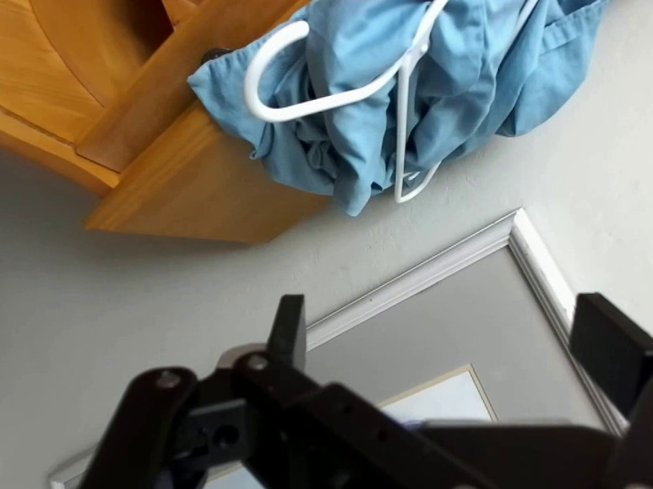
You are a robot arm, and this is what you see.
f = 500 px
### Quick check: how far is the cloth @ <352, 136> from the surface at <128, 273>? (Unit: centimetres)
~62.1 centimetres.

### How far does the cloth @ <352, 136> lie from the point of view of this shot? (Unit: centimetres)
~31.4 centimetres.

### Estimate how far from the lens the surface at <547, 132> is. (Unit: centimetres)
~49.7 centimetres.

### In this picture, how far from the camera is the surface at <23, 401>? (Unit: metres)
~0.955 metres.

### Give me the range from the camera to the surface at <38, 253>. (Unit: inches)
~37.9 inches.

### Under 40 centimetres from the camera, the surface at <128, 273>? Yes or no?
No.

